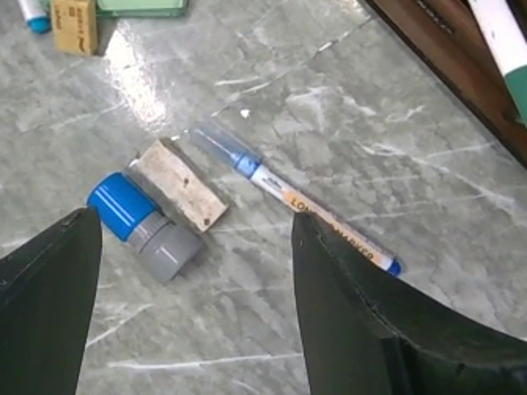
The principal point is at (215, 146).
**Question:** Relative to the camera, what is the 3D location of the tan eraser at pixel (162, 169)? Give three values in centimeters along the axes x forward, y left, z up.
**Answer:** (34.3, 2.9, -1.3)

